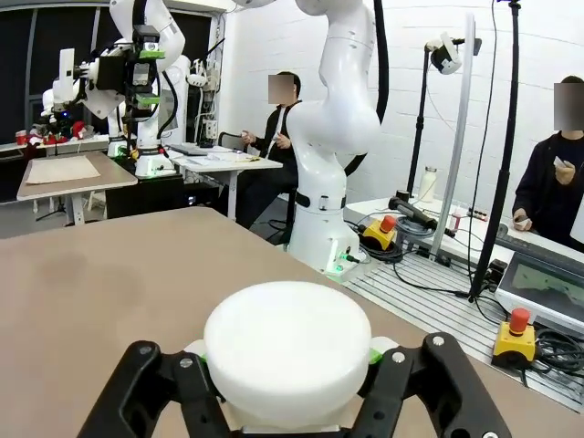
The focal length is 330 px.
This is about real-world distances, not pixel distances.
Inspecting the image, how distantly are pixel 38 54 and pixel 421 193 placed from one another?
168.48 inches

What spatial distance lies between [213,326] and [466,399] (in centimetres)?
8.9

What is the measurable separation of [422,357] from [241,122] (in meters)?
4.502

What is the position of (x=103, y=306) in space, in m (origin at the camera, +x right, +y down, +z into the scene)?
(-0.232, 0.100, 0.356)

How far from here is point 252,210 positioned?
7.542 feet

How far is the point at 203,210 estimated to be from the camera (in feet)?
2.391

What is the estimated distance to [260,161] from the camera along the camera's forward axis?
200.9 centimetres

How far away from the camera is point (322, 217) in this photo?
71.9 centimetres

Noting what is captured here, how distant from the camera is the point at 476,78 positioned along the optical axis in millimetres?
2082

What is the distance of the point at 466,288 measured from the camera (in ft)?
2.485

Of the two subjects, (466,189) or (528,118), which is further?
(466,189)

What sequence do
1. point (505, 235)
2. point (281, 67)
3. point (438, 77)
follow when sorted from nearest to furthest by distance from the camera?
point (505, 235), point (438, 77), point (281, 67)

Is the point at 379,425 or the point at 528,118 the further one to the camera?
the point at 528,118

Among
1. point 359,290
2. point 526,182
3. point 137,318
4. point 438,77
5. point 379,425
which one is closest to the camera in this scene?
point 379,425

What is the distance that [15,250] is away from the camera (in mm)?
444

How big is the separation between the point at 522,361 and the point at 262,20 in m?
4.388

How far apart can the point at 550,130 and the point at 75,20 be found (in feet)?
16.442

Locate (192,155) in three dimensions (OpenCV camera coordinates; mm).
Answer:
(-624, -444, 2017)

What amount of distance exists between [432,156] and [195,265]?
2442 mm

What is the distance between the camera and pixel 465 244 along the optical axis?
3.037 feet

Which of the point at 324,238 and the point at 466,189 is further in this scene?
the point at 466,189

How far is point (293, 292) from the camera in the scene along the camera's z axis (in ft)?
0.414

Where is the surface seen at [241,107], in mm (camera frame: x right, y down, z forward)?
(-668, -1595, 4249)
